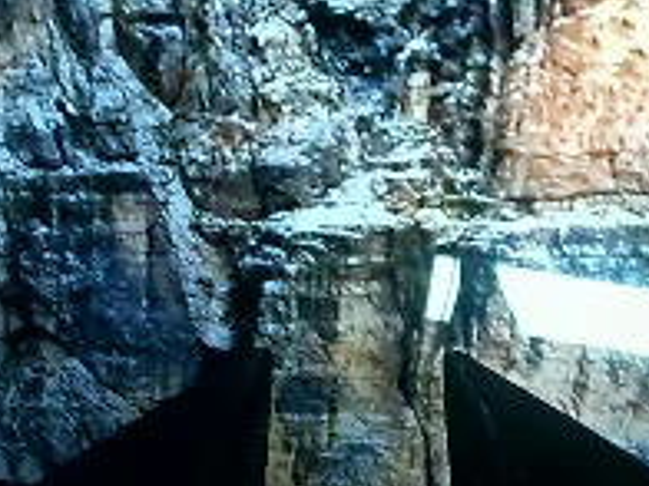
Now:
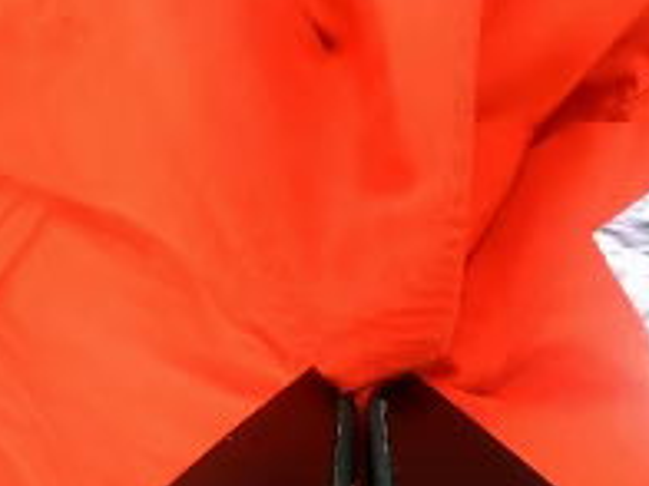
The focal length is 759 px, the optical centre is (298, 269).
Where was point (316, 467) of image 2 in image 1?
on the gripper
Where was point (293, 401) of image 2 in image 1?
on the gripper
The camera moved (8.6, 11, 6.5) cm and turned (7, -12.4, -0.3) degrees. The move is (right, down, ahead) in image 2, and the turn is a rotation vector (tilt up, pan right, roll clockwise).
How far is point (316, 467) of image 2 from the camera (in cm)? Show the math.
In image 1: it moves with the camera, so can't triangulate
Depth by eye: about 11.7 cm
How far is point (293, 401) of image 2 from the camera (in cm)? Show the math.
In image 1: it moves with the camera, so can't triangulate
Depth by eye: about 13.9 cm
